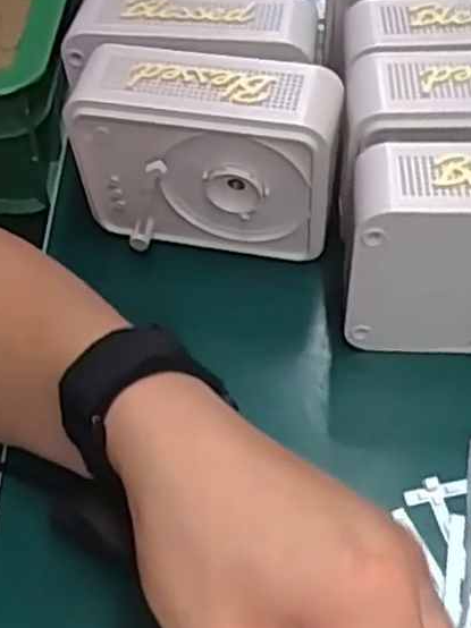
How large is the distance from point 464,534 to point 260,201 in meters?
0.175

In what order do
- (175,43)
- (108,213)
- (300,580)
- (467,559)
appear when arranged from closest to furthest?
1. (300,580)
2. (467,559)
3. (175,43)
4. (108,213)

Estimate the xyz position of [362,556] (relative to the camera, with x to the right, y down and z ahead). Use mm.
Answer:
(36, 68, 228)

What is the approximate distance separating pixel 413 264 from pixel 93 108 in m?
0.158

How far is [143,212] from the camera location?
1.346 feet

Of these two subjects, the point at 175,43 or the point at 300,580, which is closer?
the point at 300,580

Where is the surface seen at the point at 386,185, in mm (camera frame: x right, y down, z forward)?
(61, -52, 318)

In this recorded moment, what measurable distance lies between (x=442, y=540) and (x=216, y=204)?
18.4cm

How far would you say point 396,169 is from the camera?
32.4cm

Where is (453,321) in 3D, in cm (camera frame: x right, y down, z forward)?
(9.9, 0.3, 36.3)

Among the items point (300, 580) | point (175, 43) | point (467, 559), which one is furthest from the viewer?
point (175, 43)

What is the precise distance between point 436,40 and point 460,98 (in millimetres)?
38

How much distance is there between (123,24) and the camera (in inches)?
15.13

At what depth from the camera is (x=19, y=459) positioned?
353 millimetres

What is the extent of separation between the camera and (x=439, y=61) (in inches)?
14.00

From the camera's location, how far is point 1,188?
45.9 centimetres

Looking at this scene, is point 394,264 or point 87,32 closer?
point 394,264

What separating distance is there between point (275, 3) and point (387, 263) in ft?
0.503

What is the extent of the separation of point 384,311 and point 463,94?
0.331ft

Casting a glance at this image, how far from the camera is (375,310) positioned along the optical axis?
1.178 feet

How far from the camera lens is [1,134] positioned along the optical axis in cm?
41.1

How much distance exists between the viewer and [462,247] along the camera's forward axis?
12.73 inches

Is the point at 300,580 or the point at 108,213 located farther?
the point at 108,213
